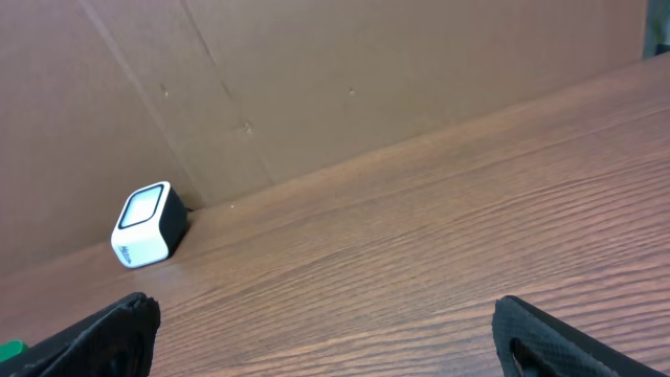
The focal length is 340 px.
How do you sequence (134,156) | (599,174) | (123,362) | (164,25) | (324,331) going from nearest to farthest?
(123,362), (324,331), (599,174), (164,25), (134,156)

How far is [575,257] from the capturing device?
11.10 inches

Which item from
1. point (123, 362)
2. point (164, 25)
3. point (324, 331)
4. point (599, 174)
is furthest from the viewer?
point (164, 25)

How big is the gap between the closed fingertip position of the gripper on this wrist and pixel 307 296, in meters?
0.275

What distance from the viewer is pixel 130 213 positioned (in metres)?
0.563

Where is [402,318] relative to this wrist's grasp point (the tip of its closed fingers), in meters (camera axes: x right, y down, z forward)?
(0.061, 0.079, 0.197)

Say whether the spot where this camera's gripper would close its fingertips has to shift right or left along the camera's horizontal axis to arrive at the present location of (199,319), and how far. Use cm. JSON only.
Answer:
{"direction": "left", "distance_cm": 15.2}

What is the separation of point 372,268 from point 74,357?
12.22 inches

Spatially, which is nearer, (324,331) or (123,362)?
(123,362)

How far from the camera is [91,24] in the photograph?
52.3 centimetres

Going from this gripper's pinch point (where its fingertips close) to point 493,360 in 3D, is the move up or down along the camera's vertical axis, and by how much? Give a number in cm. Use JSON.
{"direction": "down", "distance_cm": 8.6}

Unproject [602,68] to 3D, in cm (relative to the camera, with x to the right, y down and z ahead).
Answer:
(44.4, -19.4, 55.1)

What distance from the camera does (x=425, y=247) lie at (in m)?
0.357

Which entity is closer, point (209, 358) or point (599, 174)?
point (209, 358)

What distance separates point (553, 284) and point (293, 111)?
1.477 ft

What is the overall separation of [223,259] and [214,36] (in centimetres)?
34.5

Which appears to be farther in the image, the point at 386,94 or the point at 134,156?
the point at 134,156

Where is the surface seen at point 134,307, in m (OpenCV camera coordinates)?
(-0.050, 0.030, 0.085)

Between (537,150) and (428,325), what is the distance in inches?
11.52

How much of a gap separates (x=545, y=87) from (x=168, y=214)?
0.664 meters

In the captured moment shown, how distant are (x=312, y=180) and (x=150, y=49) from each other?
337mm

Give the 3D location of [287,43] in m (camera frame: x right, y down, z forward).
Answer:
(-0.071, -0.227, 0.535)

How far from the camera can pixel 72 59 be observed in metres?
0.547

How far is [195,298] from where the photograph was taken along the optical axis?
424 millimetres

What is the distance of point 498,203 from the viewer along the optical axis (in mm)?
375

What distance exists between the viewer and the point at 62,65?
0.552 metres

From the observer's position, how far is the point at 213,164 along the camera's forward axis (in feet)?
2.081
